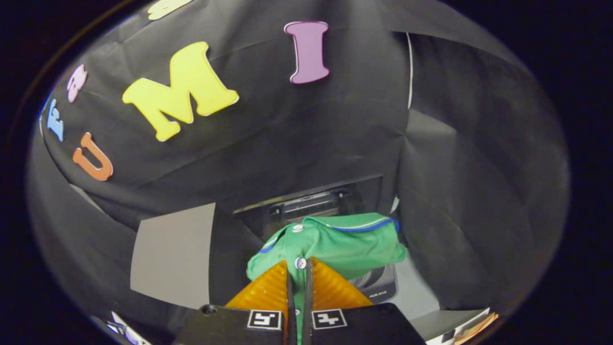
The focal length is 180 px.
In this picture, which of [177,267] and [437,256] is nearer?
[177,267]

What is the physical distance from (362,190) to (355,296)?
368 millimetres

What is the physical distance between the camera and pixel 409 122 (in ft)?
2.118

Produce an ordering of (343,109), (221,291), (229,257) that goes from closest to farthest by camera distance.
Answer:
(221,291) < (229,257) < (343,109)

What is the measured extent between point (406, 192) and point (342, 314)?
95.0 cm

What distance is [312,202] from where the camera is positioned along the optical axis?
422 millimetres

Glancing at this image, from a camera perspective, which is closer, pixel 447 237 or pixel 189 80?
pixel 189 80

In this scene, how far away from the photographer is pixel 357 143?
767 millimetres

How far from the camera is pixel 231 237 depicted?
419 millimetres

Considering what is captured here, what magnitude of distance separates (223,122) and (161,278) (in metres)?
0.589

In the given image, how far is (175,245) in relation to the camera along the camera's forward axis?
13.33 inches

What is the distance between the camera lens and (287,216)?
1.436 ft

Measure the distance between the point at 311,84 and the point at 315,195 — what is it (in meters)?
0.429

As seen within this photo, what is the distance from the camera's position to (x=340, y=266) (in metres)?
0.131

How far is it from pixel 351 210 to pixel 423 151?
45.2cm

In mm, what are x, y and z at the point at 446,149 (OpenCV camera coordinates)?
(497, -107, 507)

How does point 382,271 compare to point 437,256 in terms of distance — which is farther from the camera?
point 437,256

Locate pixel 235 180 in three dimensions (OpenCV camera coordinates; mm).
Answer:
(-335, 42, 825)

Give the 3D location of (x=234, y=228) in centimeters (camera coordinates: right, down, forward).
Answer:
(-19.6, 17.1, 44.9)

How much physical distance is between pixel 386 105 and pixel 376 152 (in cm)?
26.0

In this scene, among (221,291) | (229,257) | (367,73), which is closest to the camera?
(221,291)

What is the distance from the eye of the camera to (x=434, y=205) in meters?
0.665

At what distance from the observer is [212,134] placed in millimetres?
593
